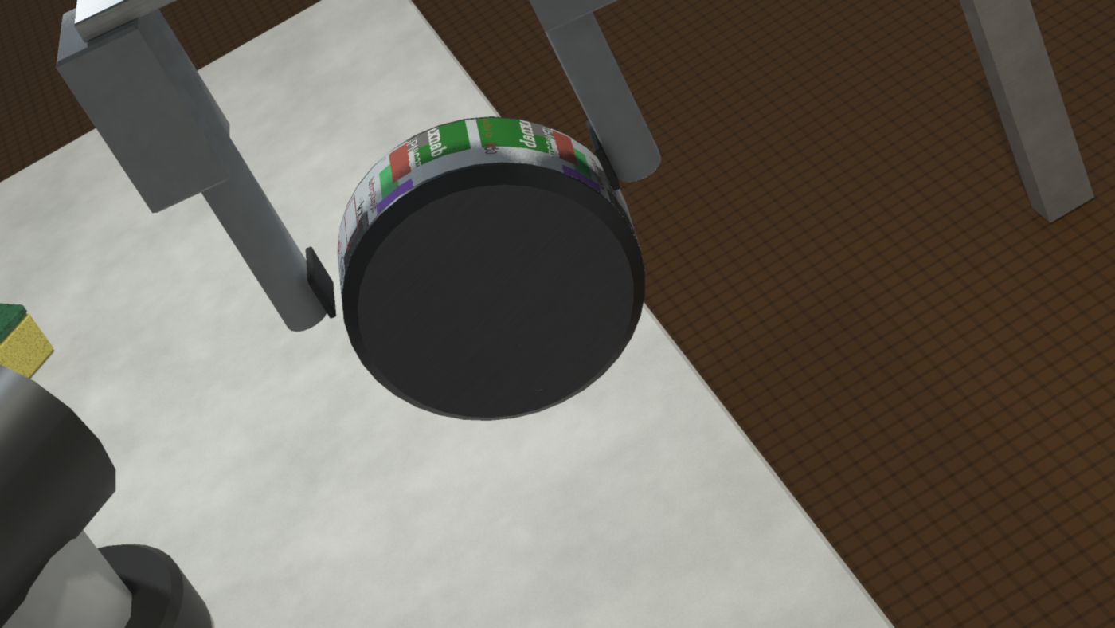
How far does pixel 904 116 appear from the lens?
9.223 feet

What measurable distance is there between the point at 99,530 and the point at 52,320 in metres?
0.227

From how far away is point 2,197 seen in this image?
1.451 meters

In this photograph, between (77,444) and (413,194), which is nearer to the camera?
(413,194)

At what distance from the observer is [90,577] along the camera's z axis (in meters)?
0.958

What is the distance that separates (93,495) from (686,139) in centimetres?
209.5

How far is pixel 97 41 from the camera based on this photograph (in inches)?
21.32

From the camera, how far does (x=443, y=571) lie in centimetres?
97.0

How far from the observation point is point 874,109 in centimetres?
285.2

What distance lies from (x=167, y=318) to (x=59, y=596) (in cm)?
32.0

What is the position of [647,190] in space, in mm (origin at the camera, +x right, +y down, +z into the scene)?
(123, -167, 2923)

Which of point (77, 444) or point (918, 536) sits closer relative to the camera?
point (77, 444)

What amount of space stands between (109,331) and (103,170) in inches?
7.79

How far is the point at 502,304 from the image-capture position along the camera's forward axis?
59.7cm

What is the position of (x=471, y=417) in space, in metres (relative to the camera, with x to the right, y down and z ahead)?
(-0.025, 0.030, 0.617)

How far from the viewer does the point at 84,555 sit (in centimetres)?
95.7

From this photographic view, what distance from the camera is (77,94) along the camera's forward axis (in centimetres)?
54.7

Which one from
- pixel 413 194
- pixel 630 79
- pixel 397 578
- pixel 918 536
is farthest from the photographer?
pixel 630 79

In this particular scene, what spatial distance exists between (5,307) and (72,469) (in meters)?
0.346

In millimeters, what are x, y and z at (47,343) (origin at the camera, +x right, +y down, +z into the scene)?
(-298, 17, 1259)

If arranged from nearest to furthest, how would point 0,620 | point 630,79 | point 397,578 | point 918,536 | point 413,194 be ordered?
point 413,194
point 0,620
point 397,578
point 918,536
point 630,79

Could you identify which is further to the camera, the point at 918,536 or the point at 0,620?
the point at 918,536

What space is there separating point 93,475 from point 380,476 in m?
0.155
